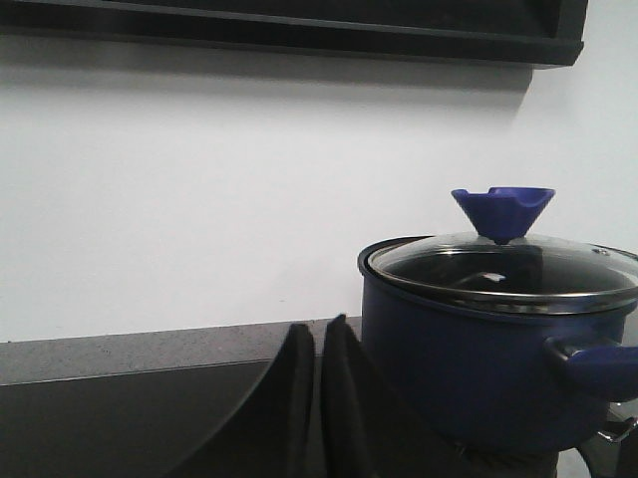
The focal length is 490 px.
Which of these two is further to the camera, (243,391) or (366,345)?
(243,391)

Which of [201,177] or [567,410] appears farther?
[201,177]

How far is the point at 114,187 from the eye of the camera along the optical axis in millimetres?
513

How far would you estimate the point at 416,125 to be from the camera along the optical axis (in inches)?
22.87

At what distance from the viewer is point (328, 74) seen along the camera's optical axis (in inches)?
21.41

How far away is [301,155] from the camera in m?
0.553

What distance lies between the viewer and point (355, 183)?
57.4 centimetres

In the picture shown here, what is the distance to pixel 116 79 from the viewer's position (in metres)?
0.492

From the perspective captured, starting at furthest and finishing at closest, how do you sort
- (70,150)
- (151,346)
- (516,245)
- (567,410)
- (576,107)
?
(576,107)
(151,346)
(70,150)
(516,245)
(567,410)

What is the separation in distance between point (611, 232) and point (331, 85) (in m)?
0.430

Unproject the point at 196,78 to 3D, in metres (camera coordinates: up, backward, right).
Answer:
(0.146, -0.510, -0.127)

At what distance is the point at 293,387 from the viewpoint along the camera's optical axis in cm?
8.0

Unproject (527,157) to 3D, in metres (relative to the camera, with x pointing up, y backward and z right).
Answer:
(0.077, -0.623, 0.262)

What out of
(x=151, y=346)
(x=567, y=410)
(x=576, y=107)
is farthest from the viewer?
(x=576, y=107)

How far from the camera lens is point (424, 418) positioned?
0.937 ft

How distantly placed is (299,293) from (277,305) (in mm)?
30

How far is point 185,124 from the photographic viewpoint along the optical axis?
1.695 ft

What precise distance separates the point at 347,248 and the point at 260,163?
145 mm

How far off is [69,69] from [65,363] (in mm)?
287

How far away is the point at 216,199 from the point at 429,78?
282 mm

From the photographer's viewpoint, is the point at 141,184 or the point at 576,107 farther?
the point at 576,107

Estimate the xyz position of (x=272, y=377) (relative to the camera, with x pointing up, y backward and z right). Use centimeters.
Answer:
(-2.7, -8.3, -0.8)

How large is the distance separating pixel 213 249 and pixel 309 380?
0.475 metres
